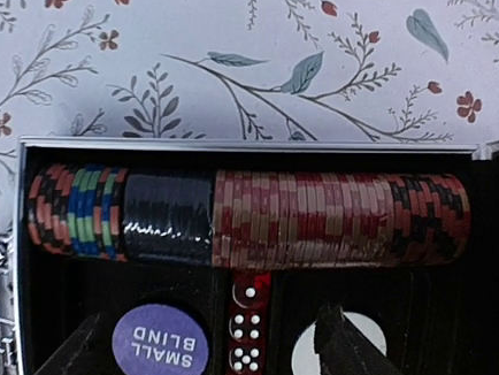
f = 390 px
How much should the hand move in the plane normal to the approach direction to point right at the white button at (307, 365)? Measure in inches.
You'd move 2 inches to the right and 3 inches down.

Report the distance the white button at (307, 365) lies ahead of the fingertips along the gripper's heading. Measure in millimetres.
Around 34 millimetres to go.

